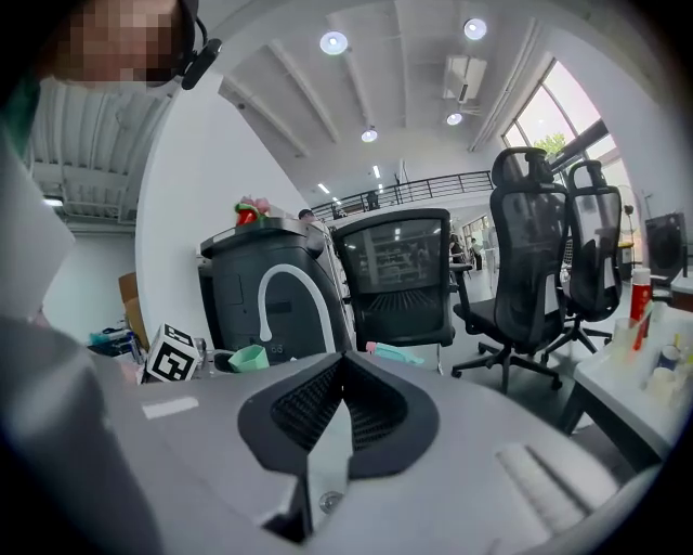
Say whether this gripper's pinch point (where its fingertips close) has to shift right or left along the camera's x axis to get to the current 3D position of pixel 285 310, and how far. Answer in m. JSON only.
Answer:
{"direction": "left", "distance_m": 0.207}

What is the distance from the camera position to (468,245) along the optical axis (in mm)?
5327

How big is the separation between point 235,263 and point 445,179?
6.69 m

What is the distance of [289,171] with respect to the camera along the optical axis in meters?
5.96

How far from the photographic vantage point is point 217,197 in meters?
1.41

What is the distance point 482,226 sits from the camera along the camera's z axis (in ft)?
16.24

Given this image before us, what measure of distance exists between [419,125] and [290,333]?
7273 millimetres

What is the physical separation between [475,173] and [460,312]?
253.81 inches

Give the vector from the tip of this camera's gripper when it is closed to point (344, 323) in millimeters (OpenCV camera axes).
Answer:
(7, 205, 689)

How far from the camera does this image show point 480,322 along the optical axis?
663mm

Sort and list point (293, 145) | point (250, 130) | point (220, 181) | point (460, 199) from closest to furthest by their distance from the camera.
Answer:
1. point (220, 181)
2. point (250, 130)
3. point (460, 199)
4. point (293, 145)

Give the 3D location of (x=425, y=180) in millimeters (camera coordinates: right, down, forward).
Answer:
(2838, -3237, 5053)

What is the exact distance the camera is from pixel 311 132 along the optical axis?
15.920ft

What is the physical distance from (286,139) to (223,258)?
652.8 centimetres

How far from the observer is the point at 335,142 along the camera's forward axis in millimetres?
5226

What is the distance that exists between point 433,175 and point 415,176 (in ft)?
2.23

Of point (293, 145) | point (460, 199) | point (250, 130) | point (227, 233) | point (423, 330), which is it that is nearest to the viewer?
point (227, 233)

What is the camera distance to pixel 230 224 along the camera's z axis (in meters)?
1.57

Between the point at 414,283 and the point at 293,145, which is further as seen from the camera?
the point at 293,145

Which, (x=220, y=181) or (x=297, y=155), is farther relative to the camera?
(x=297, y=155)

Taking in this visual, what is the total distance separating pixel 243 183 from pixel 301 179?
16.608 feet

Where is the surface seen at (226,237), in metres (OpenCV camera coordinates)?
(-0.456, -0.130, 0.548)

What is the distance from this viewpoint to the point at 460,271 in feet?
2.43

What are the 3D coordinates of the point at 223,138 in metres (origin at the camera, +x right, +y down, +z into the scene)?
(-1.645, -1.811, 1.544)

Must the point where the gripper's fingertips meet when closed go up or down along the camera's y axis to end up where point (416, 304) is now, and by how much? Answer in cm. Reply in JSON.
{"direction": "down", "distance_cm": 9.4}

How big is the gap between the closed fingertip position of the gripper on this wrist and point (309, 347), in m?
0.52
